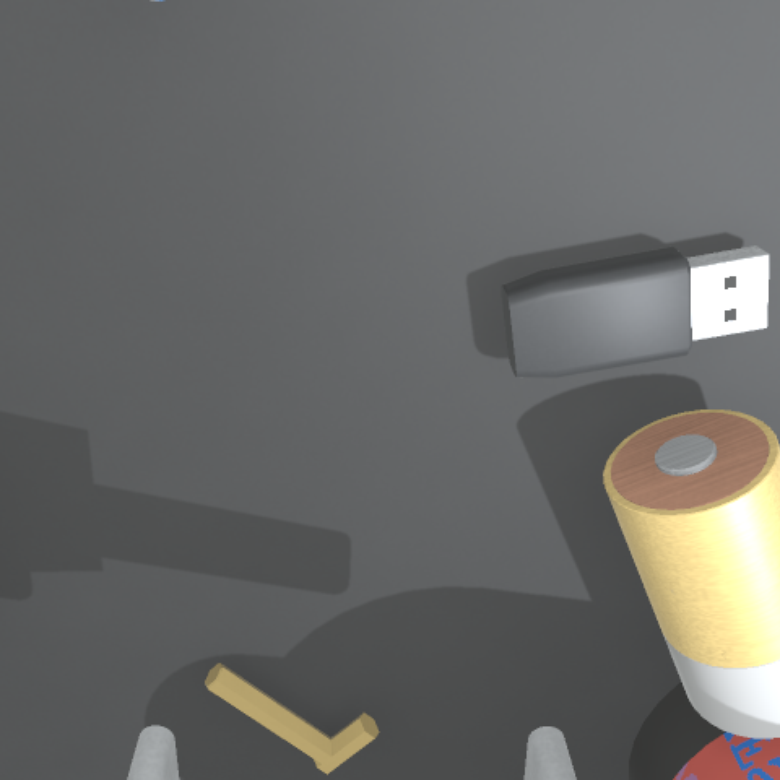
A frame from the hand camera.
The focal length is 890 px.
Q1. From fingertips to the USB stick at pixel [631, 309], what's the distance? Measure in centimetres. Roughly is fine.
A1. approximately 8 centimetres

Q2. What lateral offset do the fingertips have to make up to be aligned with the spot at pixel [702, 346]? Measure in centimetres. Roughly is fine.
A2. 6 centimetres to the right

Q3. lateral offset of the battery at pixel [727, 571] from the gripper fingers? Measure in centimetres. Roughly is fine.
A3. 6 centimetres to the right

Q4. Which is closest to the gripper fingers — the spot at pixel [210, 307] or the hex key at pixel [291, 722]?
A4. the hex key at pixel [291, 722]

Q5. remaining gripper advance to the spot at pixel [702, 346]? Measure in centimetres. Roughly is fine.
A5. approximately 4 centimetres

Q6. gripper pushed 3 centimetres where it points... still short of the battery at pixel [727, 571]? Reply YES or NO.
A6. NO

